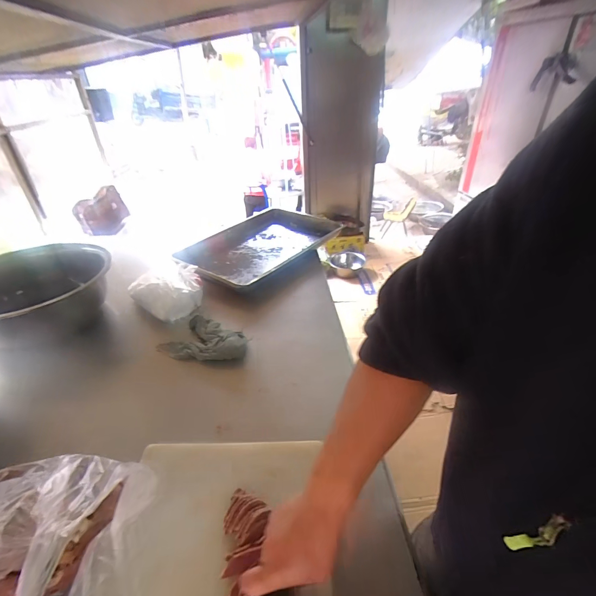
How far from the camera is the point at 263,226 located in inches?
57.54

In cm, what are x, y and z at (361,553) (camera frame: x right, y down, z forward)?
(8.8, 35.5, 47.1)

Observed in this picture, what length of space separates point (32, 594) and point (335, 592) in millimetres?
334

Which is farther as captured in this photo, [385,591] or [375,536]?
[375,536]

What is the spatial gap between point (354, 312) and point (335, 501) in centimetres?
191.2

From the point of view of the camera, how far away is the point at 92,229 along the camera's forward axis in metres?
1.798

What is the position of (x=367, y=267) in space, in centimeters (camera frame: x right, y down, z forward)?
(56.7, -24.7, 278.4)

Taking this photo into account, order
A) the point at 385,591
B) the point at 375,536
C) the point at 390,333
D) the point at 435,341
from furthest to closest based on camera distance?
the point at 375,536 > the point at 385,591 > the point at 390,333 > the point at 435,341

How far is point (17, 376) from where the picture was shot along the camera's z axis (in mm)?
880

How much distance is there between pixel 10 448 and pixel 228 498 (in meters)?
0.708

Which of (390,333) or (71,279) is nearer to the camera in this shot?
(390,333)

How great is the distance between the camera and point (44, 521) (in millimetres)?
381

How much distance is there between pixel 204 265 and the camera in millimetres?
1203

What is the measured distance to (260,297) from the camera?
1058 mm

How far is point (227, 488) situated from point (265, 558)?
182mm

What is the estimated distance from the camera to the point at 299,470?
0.551 meters

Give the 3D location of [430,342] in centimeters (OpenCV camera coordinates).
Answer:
(12.6, 4.3, 32.4)

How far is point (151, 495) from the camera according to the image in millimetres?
380

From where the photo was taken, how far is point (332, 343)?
85.2cm

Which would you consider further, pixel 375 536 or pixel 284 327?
pixel 284 327

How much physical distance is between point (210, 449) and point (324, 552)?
300 millimetres

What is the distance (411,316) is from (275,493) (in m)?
0.377

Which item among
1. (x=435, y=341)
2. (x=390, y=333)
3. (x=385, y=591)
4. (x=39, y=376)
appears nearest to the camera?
(x=435, y=341)
